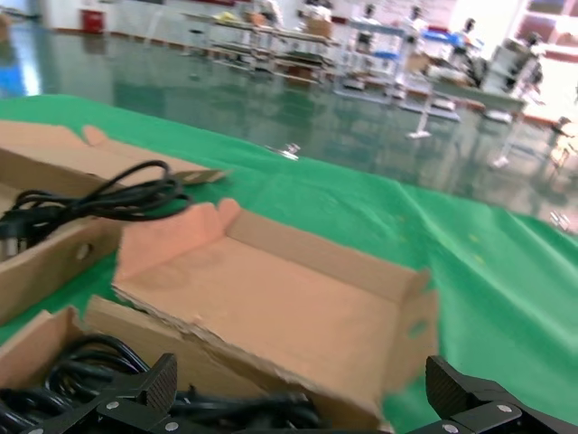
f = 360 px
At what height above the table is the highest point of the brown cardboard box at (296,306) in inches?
0.8 inches
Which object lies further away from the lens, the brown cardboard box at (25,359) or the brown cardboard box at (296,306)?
The brown cardboard box at (296,306)
